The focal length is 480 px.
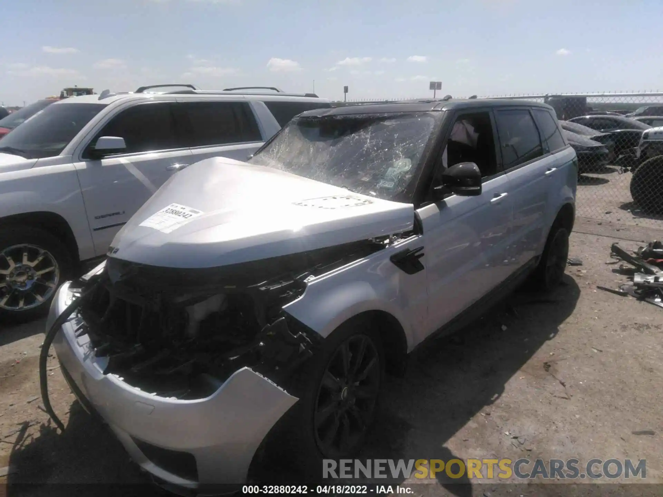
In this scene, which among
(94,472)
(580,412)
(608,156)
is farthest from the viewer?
(608,156)

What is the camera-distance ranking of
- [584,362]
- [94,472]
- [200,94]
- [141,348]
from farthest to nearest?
[200,94] → [584,362] → [94,472] → [141,348]

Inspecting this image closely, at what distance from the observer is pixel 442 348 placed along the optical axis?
3414 millimetres

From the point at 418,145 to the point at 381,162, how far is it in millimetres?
253

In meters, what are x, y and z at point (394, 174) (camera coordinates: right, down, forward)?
(0.39, -0.46, 2.91)

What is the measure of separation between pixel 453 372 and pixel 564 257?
223 cm

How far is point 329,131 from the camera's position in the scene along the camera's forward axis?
3514 mm

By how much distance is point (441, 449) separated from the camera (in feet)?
8.86

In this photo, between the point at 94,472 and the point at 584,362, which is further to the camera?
the point at 584,362

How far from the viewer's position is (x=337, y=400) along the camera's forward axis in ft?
7.76

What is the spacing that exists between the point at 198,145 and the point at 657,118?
56.2 feet

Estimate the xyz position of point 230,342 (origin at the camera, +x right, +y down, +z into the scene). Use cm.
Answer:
(-45, 42, 210)

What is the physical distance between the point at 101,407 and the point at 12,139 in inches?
154

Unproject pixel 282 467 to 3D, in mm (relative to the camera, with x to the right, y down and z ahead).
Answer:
(-228, 1015, 2199)

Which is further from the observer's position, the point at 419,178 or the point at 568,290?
the point at 568,290

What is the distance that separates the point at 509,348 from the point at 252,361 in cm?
257

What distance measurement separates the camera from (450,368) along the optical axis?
3523 millimetres

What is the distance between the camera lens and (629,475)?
2535 millimetres

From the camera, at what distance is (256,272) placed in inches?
84.4

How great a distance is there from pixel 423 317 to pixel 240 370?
4.30 feet

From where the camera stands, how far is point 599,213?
8.55m

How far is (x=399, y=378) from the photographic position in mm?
3068

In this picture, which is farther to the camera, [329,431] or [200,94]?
[200,94]
